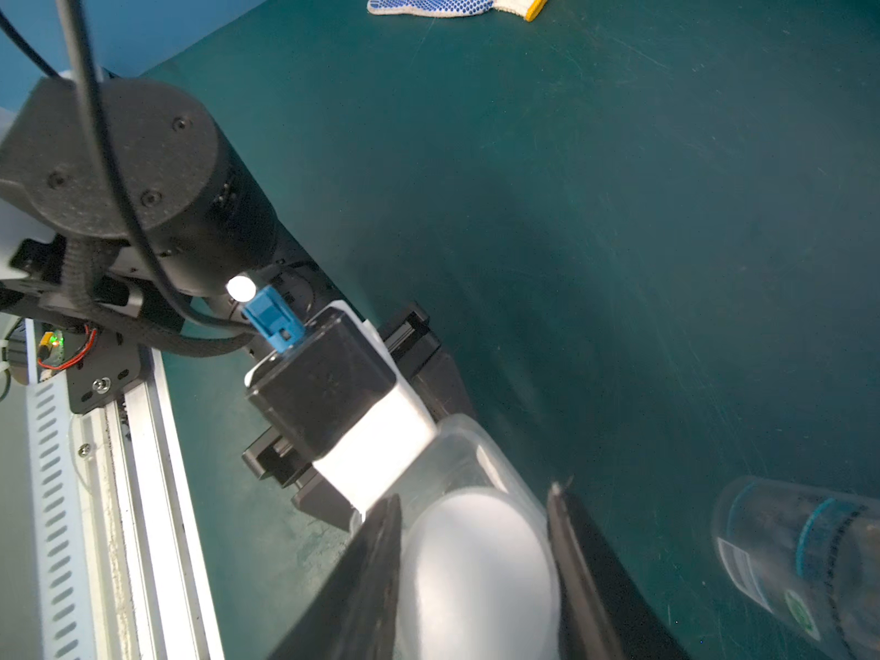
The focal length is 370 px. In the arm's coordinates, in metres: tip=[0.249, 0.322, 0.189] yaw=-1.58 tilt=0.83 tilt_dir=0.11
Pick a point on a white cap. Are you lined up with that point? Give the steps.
White cap: pixel (478, 571)
Spot straight below the gripper: (465, 520)
Offset right in the picture ≈ 0.004 m
Offset up in the picture ≈ -0.006 m
Picture right, in the arm's axes = (cos(yaw), sin(yaw)) = (cos(-1.58), sin(-1.58)) = (-0.009, -1.000)
Picture up, in the arm's axes = (-sin(yaw), cos(yaw)) = (1.000, -0.009)
Move = offset right · picture right + offset up · picture up = 0.004 · (-0.009, -1.000) + (-0.006) · (1.000, -0.009) = (-0.006, -0.004) m
New position = tip + move = (0.249, 0.322) + (-0.006, -0.004) = (0.243, 0.318) m
Length of the move = √((-0.006)² + (-0.004)²) = 0.007 m
Lined up (within 0.02 m)? 0.007 < 0.02, so yes
